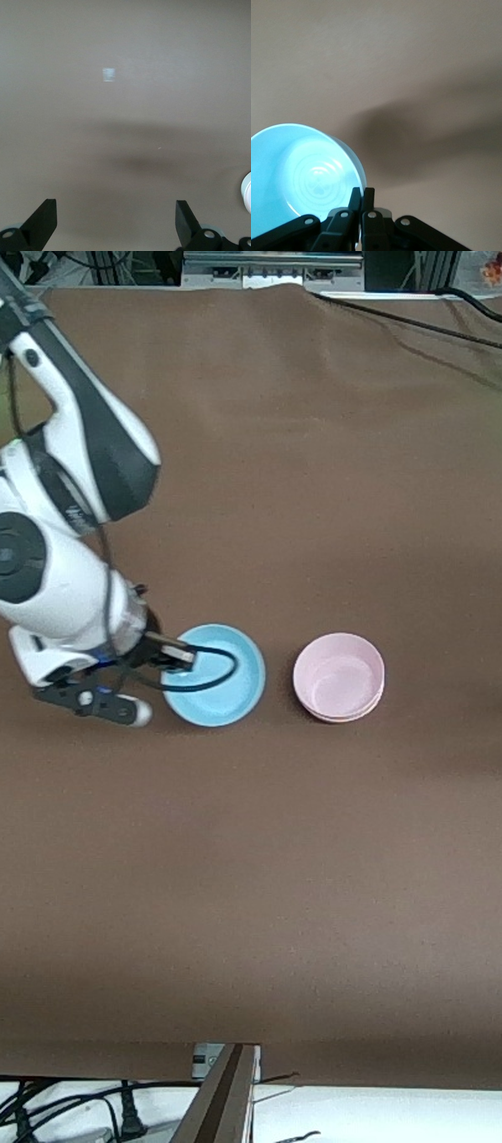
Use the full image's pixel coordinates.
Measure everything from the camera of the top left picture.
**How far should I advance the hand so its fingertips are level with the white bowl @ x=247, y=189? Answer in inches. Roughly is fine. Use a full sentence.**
The approach depth from the fingertips to the white bowl @ x=247, y=189 is about 11 inches.

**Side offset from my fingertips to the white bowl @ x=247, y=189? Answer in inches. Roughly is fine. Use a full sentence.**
The side offset from the fingertips to the white bowl @ x=247, y=189 works out to 11 inches right.

